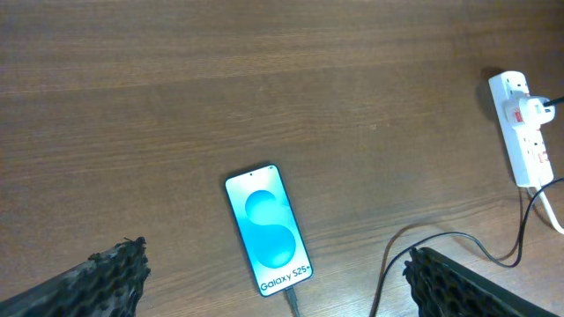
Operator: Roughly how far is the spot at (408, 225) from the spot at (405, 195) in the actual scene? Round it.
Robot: approximately 5 cm
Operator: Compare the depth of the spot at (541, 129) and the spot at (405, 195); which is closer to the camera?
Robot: the spot at (405, 195)
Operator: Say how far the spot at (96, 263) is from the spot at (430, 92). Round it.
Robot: approximately 53 cm
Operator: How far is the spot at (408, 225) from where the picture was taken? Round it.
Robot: approximately 44 cm
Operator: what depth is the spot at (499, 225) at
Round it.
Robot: approximately 48 cm
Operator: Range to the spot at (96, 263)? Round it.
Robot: approximately 7 cm
